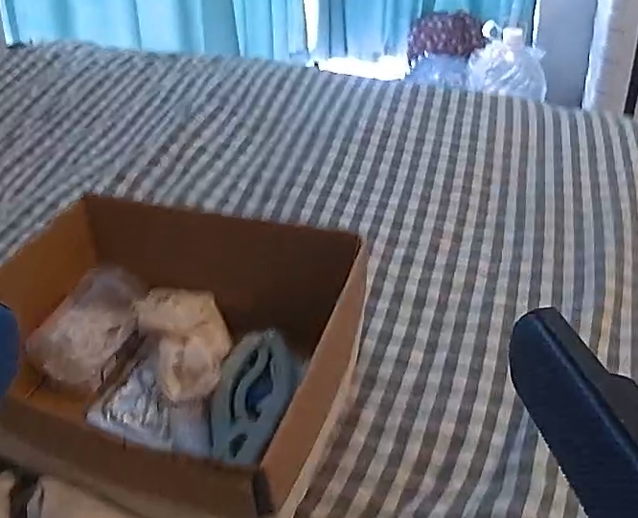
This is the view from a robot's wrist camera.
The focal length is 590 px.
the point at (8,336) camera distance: 10.2 centimetres.
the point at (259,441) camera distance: 35.6 centimetres.
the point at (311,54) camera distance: 243.5 centimetres.
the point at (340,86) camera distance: 69.1 centimetres.
